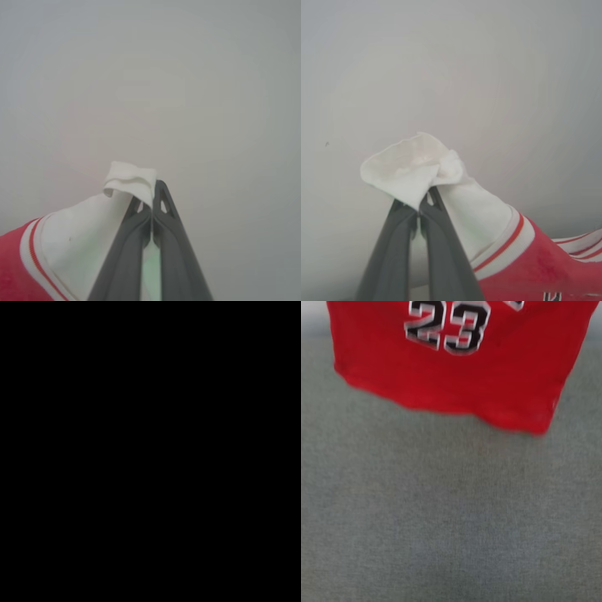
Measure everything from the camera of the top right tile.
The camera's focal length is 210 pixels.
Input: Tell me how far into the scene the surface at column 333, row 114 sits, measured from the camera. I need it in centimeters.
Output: 28 cm
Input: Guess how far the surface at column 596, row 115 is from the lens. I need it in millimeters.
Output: 431 mm
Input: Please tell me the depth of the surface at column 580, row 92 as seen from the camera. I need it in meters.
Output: 0.39 m
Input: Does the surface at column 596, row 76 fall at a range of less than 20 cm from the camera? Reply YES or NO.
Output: NO
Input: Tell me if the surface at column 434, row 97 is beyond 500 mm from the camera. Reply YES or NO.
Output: NO
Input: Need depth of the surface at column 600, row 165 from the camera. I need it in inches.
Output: 20 in
